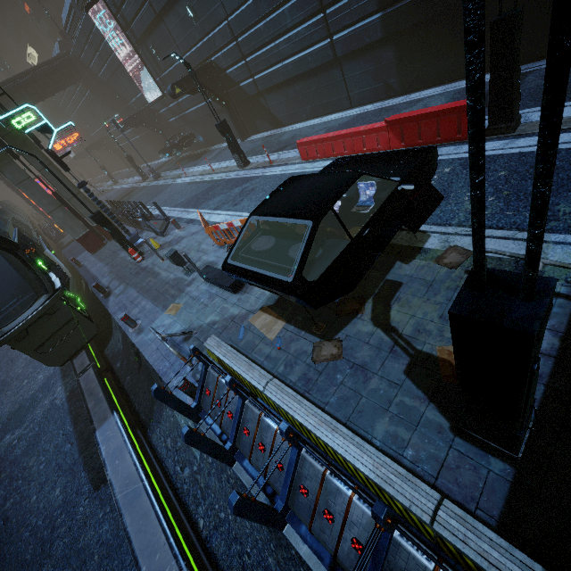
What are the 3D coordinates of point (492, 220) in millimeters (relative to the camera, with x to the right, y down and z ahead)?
(4078, -1277, 5637)

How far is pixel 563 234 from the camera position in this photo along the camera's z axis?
4773 millimetres

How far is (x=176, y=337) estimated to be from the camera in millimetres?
7602

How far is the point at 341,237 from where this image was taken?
4.27 m

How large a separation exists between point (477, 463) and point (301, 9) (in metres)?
17.2

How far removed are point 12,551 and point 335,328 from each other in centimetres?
901

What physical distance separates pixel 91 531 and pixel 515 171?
1198cm

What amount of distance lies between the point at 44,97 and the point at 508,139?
4118cm

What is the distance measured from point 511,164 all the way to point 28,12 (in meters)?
78.1

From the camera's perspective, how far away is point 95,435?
691 centimetres

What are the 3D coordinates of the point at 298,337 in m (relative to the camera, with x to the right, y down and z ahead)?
(0.26, 1.05, 5.75)

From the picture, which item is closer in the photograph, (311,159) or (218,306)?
(218,306)

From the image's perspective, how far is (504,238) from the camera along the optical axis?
5.22 meters

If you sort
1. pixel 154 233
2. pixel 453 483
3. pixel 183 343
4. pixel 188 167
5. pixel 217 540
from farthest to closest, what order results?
pixel 188 167
pixel 154 233
pixel 183 343
pixel 217 540
pixel 453 483

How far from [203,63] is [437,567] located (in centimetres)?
2321

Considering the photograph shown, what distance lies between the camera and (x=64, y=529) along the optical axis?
635cm

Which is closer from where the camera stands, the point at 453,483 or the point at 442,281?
the point at 453,483

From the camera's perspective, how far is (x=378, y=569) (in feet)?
8.59

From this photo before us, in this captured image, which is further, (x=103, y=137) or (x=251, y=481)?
(x=103, y=137)

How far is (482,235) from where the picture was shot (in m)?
1.66

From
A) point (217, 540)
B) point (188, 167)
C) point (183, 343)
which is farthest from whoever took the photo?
point (188, 167)

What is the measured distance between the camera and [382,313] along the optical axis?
5266mm

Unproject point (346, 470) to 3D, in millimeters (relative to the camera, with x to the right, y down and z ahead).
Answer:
(810, 2453, 3783)
